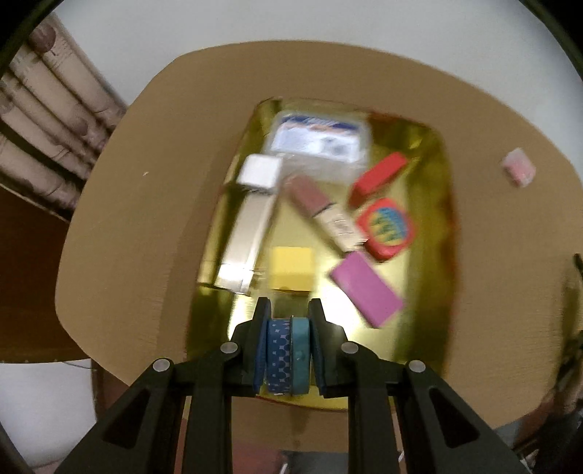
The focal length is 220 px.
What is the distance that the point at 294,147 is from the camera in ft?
0.57

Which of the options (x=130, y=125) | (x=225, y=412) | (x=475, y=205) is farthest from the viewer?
(x=130, y=125)

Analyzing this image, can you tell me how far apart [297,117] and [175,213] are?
0.506 feet

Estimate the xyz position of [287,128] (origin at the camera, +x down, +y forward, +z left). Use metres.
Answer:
(-0.108, 0.179, 0.006)

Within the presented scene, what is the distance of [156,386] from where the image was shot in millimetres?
50

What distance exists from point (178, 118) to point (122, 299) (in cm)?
25.1

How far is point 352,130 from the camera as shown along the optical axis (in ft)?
0.57

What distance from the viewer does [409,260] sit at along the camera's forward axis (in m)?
0.18

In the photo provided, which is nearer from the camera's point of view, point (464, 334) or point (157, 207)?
point (464, 334)

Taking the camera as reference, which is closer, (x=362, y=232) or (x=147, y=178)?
(x=362, y=232)

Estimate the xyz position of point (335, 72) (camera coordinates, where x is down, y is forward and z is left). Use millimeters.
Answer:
(-278, 266, -65)

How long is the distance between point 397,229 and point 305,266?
0.08 metres

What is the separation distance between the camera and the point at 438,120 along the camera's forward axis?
236 mm

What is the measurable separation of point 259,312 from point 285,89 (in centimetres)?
29.6

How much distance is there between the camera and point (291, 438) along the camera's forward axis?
151mm

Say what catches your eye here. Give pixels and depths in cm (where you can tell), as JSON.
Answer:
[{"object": "yellow block", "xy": [292, 268]}, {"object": "purple block", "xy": [366, 288], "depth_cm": 15.9}, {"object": "desk", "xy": [146, 219], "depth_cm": 21.0}, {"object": "red block", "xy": [379, 177], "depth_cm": 16.9}, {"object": "long silver box", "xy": [246, 233], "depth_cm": 16.6}, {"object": "clear packet", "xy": [321, 140]}]

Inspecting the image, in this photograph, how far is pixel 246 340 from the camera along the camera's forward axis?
0.270 ft

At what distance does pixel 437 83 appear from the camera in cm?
26.2
